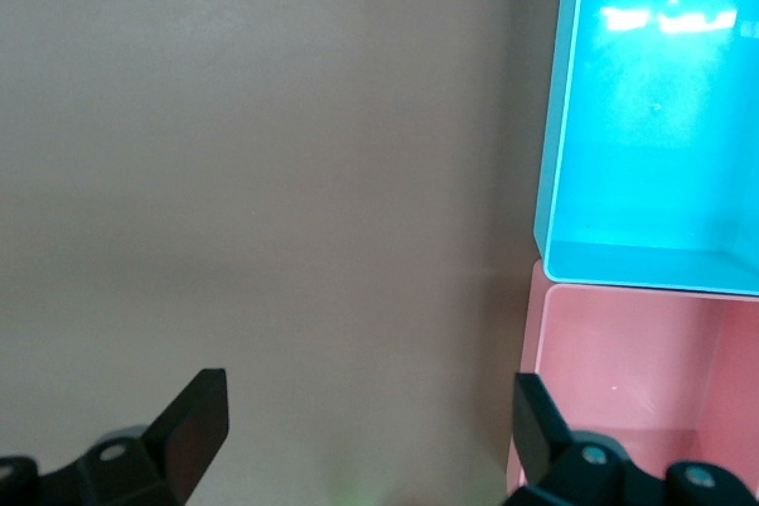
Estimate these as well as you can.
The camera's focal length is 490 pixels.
Per the end effector's camera, does it need to go up or down to point at the blue bin @ column 575, row 27?
up
How far to the side of the end effector does the pink bin @ column 535, row 342 lie?
right 14.5 cm
What is the lateral distance, with direction, from the gripper tips to the blue bin @ column 575, row 27?
right 15.3 cm
how far do I still have to push forward to be even with the blue bin @ column 575, row 27
25.9 cm
how far till the fingertips are even with the pink bin @ column 535, row 342
32.0 cm
